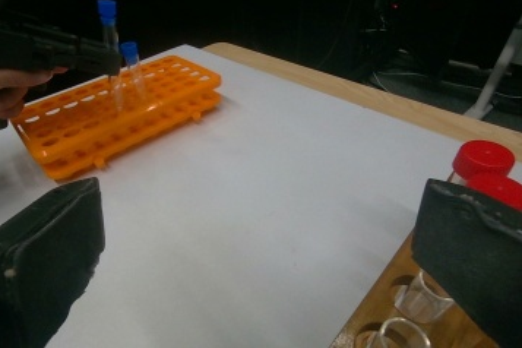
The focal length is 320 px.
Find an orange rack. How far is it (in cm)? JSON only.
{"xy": [73, 129], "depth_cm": 34.5}
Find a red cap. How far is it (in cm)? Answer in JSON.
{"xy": [481, 157], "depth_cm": 14.1}
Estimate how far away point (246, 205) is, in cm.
30.6
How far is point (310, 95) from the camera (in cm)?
45.7
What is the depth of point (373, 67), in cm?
180.7
